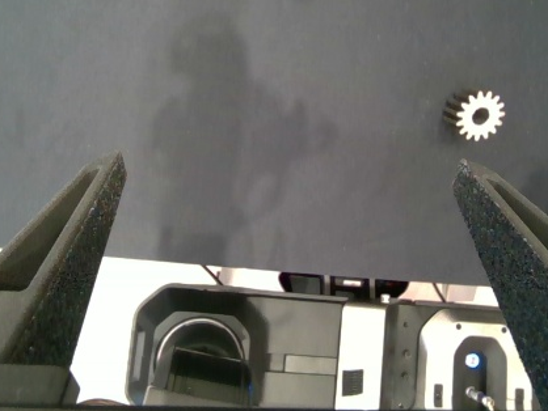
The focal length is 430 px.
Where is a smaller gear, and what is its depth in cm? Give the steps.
Position in the image: (473, 113)
Endpoints: (473, 92), (473, 139)
Apparent span = 139 - 92 = 47 px
Real span ~ 4.0 cm
Depth = focal length * real span / apparent span = 430 * 4.0 / 47 = 36.6 cm
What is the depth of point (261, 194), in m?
0.39
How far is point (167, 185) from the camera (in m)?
0.39
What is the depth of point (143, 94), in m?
0.36
